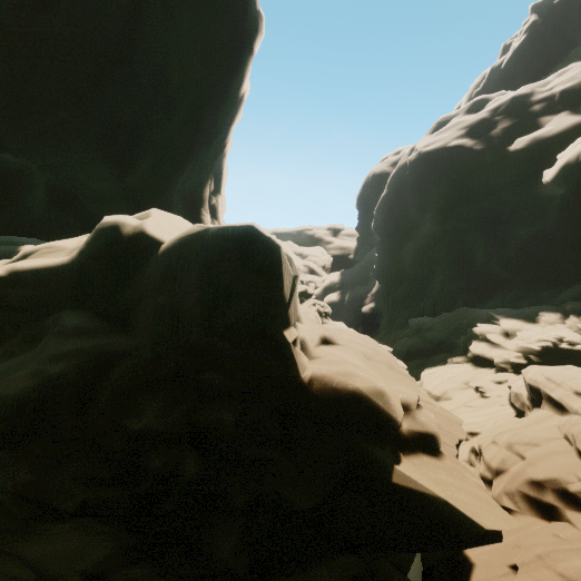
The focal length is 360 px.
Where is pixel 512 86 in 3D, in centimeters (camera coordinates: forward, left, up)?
(5742, -3666, 3355)

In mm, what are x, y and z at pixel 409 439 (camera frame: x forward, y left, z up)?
(5618, -1925, -2402)

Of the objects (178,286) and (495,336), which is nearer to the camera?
(178,286)

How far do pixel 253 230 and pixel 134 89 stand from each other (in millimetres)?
17832

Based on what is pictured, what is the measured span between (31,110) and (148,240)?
1552 centimetres

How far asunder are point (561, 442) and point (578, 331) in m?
12.9

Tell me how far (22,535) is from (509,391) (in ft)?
65.6

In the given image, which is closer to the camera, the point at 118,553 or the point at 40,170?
the point at 118,553

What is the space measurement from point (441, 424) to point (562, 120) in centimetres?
3805

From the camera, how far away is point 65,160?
61.8ft

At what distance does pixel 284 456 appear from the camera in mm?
5468

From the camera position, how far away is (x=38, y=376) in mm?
4911

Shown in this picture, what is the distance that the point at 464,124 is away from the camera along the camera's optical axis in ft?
146

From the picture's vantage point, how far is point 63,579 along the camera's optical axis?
4.88 m

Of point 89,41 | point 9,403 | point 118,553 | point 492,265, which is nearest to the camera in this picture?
point 9,403

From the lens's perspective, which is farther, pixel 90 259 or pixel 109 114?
pixel 109 114

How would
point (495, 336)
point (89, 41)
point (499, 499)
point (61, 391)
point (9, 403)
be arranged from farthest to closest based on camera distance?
point (495, 336)
point (89, 41)
point (499, 499)
point (61, 391)
point (9, 403)

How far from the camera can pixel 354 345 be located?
735 centimetres

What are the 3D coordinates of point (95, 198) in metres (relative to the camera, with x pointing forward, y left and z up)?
(21.19, 11.18, 5.26)

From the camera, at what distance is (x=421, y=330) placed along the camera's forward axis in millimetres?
34463

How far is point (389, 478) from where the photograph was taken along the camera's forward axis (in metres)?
4.79

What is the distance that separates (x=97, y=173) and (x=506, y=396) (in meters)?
24.4

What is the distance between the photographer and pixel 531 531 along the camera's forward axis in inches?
343
